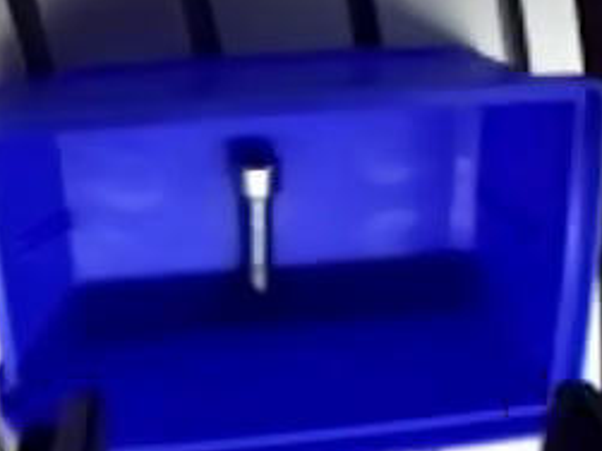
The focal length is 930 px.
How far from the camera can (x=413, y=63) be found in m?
0.258

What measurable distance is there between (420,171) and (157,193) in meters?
0.086

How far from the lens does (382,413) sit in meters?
0.259

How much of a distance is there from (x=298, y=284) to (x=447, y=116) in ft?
0.243

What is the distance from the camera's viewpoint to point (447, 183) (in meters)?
0.307

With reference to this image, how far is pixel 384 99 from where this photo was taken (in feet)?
0.716

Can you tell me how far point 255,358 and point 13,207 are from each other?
0.087 metres

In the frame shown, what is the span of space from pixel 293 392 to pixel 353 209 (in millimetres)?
67

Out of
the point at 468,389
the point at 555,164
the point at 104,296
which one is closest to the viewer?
the point at 555,164

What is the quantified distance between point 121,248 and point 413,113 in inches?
4.08

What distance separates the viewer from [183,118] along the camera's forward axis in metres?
0.211

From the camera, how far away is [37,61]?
10.82 inches

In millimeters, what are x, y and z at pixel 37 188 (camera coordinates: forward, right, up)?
(265, -78, 12)

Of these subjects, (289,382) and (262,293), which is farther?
(262,293)

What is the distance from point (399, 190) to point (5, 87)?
0.131 metres

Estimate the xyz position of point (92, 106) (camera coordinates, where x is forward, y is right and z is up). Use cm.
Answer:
(20.8, -4.8, 2.8)

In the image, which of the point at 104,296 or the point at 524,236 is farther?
the point at 104,296

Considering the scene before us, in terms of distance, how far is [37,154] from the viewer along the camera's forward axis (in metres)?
0.263

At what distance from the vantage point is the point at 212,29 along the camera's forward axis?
0.923 feet

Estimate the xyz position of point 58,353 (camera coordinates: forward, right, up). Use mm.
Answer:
(277, -75, -40)

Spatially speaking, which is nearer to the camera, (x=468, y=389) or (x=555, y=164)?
(x=555, y=164)

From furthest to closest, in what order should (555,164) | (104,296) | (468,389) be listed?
(104,296) > (468,389) > (555,164)

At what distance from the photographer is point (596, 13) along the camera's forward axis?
1.245 meters
